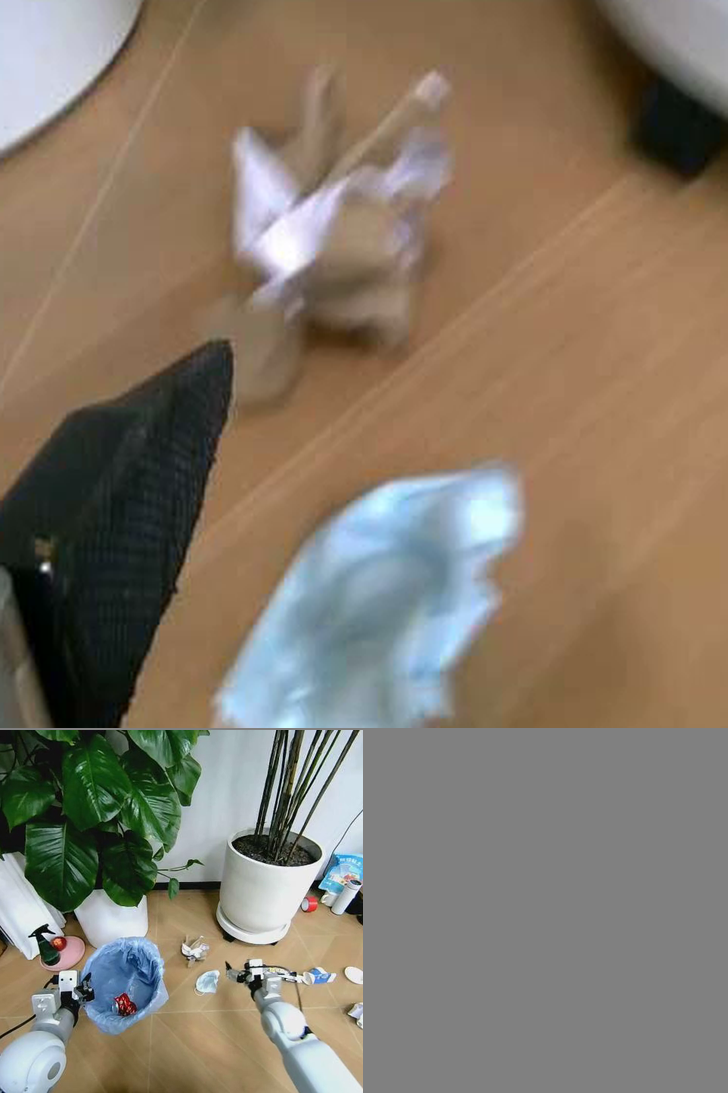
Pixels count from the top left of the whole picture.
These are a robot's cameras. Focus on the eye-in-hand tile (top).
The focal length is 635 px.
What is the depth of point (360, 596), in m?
0.31
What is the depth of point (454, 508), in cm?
32.6
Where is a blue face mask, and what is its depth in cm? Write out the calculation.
Pixel: (372, 625)
Endpoints: (287, 572), (468, 648)
Size in pixels = √((468 − 287)² + (648 − 572)²) = 196 px
Physical size ≈ 9.7 cm
Depth = focal length × physical size / size in pixels = 635 × 9.7 / 196 = 31.4 cm
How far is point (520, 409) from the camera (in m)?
0.37
